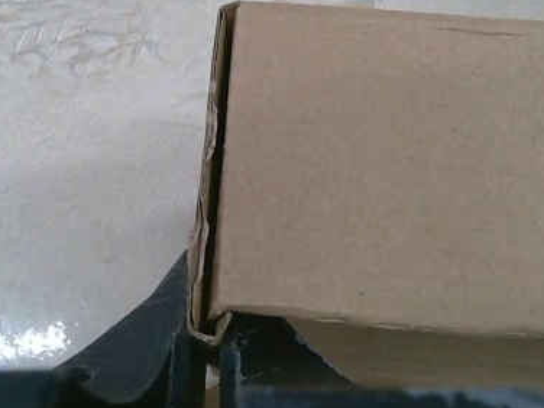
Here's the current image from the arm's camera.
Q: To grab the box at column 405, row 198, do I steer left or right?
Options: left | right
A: right
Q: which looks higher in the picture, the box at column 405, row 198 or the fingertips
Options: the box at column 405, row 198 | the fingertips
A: the box at column 405, row 198
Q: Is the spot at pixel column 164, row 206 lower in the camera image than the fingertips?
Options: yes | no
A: no
